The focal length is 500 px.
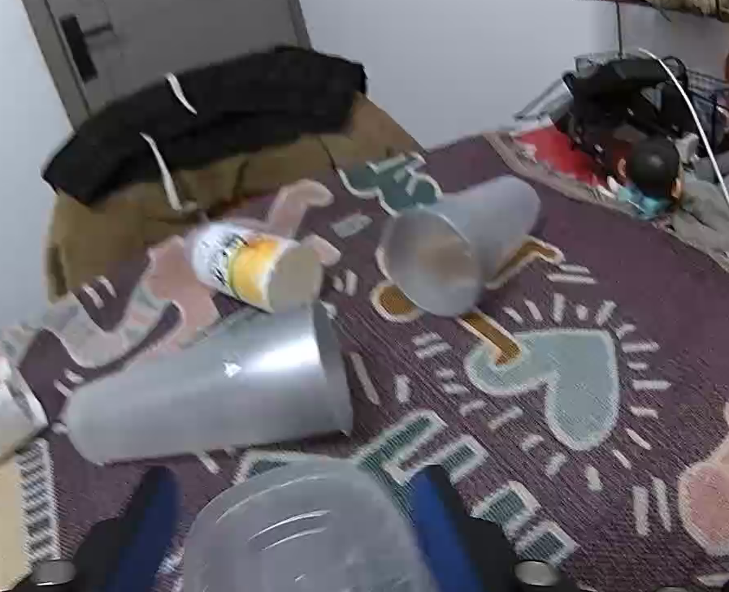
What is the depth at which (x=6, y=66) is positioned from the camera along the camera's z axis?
1.161 m

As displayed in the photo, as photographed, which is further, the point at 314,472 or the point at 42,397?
the point at 42,397

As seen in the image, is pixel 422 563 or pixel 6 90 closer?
pixel 422 563

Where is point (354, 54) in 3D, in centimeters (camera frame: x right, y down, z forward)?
(-0.9, -80.2, 152.2)

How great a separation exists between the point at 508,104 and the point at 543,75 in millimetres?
145

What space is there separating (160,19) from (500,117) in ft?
3.692

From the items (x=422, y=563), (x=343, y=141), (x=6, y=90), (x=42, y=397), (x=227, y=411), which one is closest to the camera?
(x=422, y=563)

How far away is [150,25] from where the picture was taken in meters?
1.379

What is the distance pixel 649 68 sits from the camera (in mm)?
475

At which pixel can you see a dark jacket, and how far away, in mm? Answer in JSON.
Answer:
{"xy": [206, 122], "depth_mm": 669}

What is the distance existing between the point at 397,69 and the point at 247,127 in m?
0.868

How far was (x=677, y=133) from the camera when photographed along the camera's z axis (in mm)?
560

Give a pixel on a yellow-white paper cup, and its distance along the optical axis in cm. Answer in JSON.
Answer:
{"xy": [259, 266], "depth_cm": 38.7}

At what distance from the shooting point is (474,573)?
74 millimetres

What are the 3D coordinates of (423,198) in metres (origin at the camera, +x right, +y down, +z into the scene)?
(0.067, -0.109, 0.551)

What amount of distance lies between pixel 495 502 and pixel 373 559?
185 mm

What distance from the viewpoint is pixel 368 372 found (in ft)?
1.163

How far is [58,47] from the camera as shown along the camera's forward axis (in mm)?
1231

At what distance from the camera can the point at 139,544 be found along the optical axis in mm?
79

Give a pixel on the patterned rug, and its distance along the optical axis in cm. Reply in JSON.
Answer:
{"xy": [693, 348], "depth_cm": 31.6}
